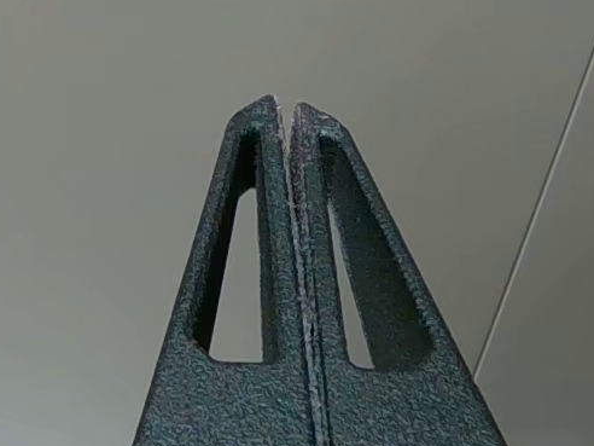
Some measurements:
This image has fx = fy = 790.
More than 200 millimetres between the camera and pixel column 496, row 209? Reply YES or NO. YES.
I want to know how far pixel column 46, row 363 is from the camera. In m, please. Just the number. 0.569
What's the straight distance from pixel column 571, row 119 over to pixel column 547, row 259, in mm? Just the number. 101
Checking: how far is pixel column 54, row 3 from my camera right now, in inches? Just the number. 12.4
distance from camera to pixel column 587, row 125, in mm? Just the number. 348
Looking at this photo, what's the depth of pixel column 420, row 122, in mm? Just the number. 355
